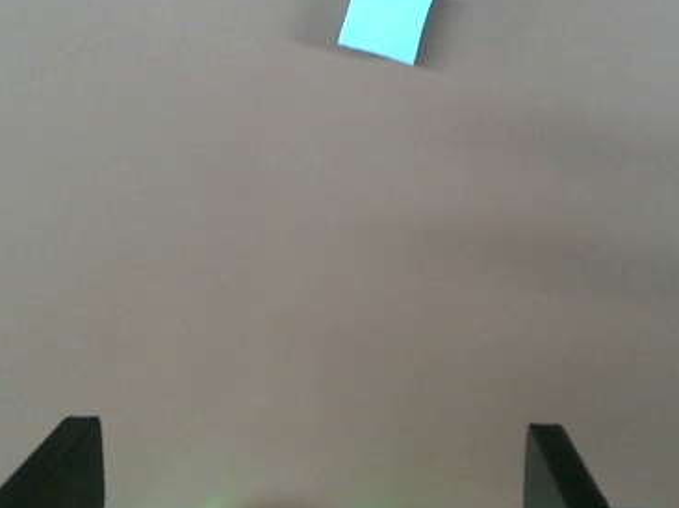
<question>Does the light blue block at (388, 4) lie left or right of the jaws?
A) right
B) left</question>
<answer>A) right</answer>
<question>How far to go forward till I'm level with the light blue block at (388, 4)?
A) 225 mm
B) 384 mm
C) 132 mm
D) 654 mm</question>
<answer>B) 384 mm</answer>
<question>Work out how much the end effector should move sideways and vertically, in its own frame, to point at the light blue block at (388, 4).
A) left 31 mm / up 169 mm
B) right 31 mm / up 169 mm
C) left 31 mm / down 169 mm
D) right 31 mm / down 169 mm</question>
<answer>B) right 31 mm / up 169 mm</answer>
